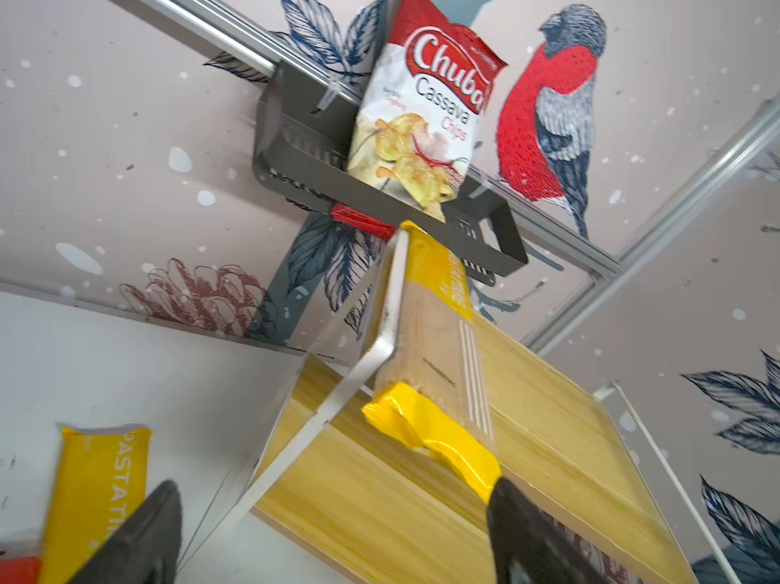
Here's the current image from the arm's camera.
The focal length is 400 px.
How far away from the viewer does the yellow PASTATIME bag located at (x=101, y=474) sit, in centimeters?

41.3 centimeters

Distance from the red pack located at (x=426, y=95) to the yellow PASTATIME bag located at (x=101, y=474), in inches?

20.8 inches

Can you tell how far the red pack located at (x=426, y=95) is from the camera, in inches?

18.2 inches

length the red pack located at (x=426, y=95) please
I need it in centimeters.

21.5 centimeters

